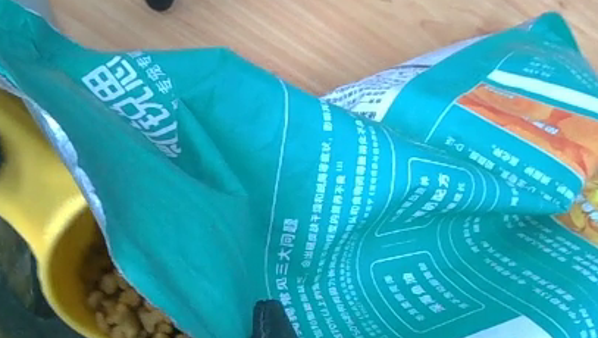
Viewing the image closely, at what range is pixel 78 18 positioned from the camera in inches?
15.47

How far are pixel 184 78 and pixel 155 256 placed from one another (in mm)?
80

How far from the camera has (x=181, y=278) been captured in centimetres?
10.9

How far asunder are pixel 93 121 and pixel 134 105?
0.130ft

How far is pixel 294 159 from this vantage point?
184 mm

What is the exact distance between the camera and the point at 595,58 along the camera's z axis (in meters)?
0.457

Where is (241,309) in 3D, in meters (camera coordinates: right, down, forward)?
(-0.011, 0.028, 0.123)

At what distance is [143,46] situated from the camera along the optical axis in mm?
397

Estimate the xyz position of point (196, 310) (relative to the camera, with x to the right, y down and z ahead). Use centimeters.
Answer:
(-1.8, 2.4, 10.5)

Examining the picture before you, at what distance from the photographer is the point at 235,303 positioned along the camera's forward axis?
120mm

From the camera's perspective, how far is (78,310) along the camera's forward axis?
0.148 m

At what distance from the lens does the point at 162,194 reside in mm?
127

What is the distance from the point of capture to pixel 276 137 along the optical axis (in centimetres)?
18.3

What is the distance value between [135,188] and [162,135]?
48 millimetres

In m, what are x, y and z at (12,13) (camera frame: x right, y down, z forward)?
(-0.071, -0.038, 0.156)

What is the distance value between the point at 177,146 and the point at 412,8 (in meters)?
0.310

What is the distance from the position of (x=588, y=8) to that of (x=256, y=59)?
0.798 ft
